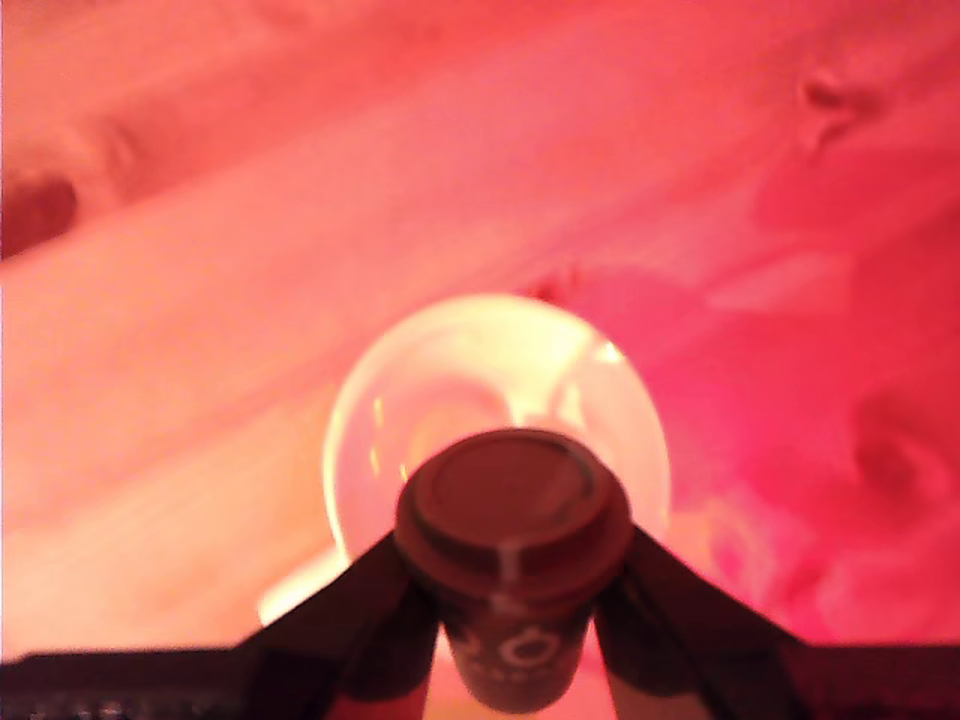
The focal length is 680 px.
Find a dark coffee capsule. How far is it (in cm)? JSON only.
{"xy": [513, 564], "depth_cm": 8.5}
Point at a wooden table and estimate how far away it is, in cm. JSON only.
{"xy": [225, 300], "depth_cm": 24.9}
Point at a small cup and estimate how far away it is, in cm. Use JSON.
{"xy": [515, 518], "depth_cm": 8.8}
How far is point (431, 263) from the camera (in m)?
0.26
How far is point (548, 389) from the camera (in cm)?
18.6
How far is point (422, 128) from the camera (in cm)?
27.0
